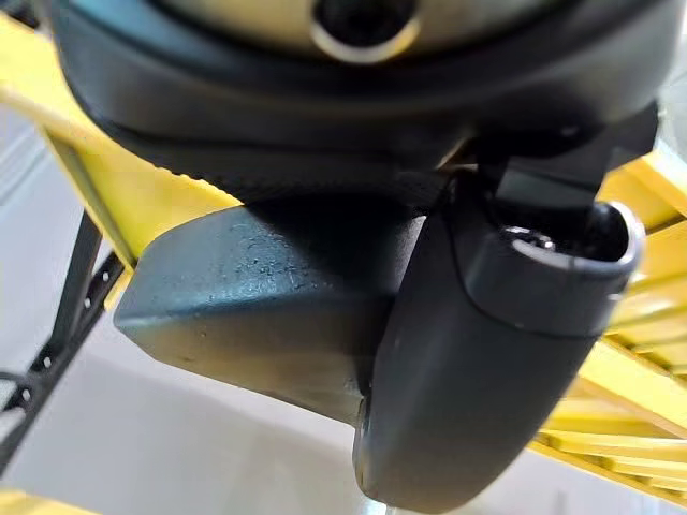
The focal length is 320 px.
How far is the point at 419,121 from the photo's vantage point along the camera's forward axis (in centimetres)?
4.9

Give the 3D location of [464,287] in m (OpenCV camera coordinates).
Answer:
(0.019, 0.003, 0.057)

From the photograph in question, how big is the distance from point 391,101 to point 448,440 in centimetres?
6.9

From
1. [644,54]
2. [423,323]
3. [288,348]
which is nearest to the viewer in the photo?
[644,54]

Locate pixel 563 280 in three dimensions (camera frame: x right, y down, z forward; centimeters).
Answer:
(3.3, 0.2, 5.2)

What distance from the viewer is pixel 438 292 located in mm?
62

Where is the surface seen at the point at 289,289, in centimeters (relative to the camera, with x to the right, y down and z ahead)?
(-1.7, 0.5, 8.1)

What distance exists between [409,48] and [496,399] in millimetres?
63

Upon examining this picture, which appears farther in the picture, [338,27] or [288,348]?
[288,348]

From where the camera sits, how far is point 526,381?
0.201ft

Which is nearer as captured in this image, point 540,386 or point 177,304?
point 540,386

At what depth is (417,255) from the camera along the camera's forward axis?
68 millimetres

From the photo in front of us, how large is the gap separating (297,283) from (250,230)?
25mm

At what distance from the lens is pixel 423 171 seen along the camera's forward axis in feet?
0.20

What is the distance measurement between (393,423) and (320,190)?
0.06m

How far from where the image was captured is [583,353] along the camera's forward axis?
0.189 ft

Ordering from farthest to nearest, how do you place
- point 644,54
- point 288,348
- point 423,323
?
point 288,348 > point 423,323 > point 644,54

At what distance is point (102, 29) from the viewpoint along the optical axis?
0.04 meters

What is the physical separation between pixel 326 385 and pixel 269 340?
0.02 m

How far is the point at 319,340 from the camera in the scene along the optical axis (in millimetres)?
87

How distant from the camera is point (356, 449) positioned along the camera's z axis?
3.78 inches
